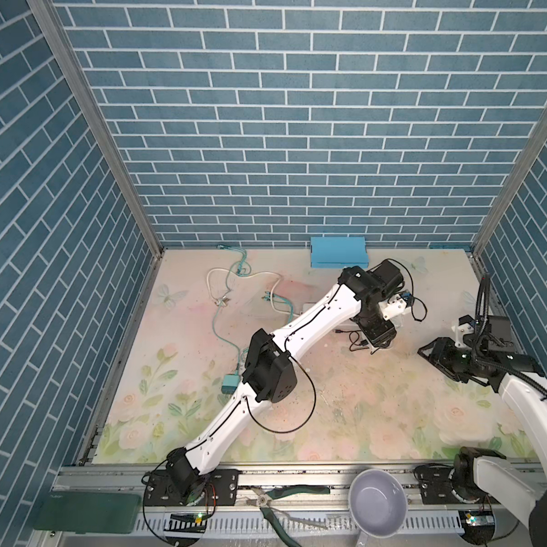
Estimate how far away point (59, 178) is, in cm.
78.1
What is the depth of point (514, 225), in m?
1.075
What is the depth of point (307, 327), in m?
0.613
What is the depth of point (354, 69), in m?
0.817
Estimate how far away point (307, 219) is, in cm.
118.1
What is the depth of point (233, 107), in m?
0.890
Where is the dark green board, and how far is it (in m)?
(80, 512), 0.695 m
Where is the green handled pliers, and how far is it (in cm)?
(262, 499), 72.5 cm
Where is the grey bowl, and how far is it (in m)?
(378, 500), 0.731 m
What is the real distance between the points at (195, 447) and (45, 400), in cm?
36.5
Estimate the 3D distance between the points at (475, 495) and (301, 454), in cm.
37.8
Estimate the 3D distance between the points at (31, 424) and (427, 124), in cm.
117.9
